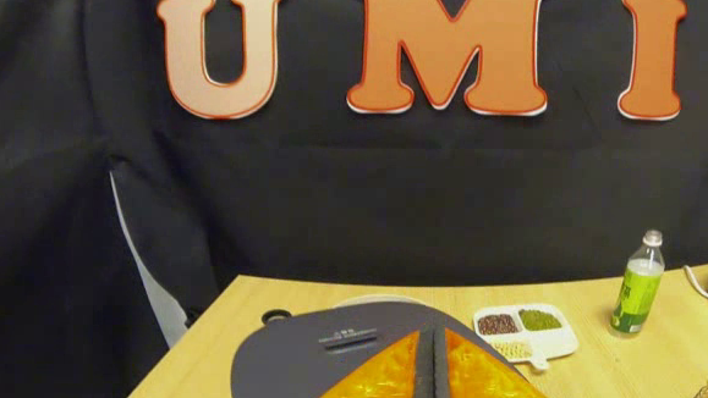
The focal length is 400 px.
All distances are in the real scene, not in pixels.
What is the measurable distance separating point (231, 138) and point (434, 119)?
43.1 cm

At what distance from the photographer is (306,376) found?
0.287 meters

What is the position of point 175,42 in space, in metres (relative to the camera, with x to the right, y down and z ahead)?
(-0.415, -0.376, 0.744)

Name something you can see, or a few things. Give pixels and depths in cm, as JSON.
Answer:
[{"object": "rice cooker", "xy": [328, 353], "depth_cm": 31.6}]

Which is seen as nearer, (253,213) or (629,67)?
(629,67)

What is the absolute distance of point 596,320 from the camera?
1.850ft

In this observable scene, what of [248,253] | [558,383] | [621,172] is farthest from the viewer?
[248,253]

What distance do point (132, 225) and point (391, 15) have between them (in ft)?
2.963

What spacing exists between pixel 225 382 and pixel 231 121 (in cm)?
57.1

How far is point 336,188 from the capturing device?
785 millimetres

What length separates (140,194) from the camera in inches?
38.01

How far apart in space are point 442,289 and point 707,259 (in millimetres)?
682

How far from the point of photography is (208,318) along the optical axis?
2.295 ft

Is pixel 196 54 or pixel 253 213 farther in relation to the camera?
pixel 253 213

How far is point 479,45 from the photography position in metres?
0.609

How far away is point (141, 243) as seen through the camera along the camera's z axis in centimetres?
100.3

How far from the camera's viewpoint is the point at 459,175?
716 mm

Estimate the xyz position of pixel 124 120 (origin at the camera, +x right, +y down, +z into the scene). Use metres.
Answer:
(-0.614, -0.211, 0.884)
